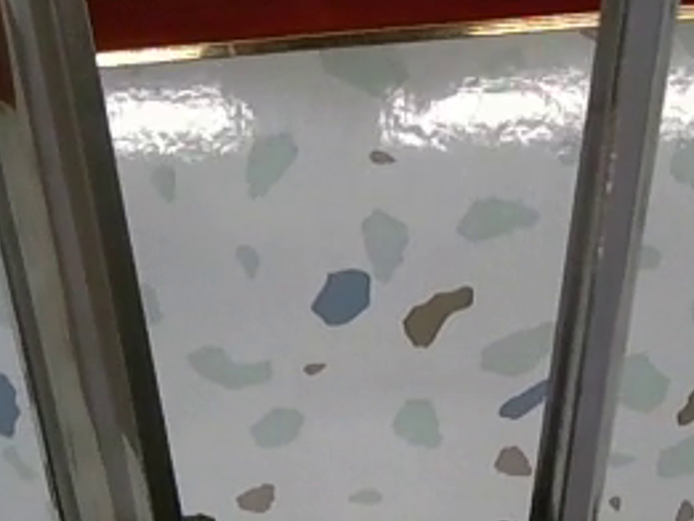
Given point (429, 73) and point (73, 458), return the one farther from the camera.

point (429, 73)

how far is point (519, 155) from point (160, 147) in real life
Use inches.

3.0

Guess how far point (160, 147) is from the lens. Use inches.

8.8

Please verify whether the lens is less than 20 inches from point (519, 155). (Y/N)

Y

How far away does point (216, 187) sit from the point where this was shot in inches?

8.9

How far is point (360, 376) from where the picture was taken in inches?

9.8

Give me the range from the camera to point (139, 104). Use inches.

8.6

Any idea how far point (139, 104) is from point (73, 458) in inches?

5.8

